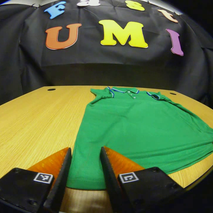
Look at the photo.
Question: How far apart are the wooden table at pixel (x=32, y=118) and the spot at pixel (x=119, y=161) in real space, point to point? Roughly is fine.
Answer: Around 25 cm.

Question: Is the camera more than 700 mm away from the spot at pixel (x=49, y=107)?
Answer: no

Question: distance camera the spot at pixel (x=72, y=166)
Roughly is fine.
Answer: Approximately 10 cm.

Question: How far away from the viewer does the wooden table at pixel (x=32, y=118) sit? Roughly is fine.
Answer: Estimated at 21 cm.

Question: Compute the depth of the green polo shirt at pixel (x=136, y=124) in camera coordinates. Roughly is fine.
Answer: The green polo shirt at pixel (x=136, y=124) sits about 22 cm away.

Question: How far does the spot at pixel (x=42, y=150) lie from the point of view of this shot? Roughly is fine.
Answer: It's roughly 12 cm from the lens.

